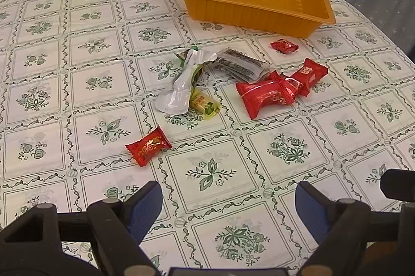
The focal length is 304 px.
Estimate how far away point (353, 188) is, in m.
0.34
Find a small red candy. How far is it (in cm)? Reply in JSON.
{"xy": [284, 45], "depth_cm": 48.1}
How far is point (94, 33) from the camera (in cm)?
46.3
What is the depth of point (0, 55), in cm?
40.1
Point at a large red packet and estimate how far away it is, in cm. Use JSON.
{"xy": [263, 98], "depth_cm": 38.3}
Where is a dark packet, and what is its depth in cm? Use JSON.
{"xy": [239, 64], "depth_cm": 41.8}
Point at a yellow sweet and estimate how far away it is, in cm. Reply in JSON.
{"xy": [205, 105], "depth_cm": 38.3}
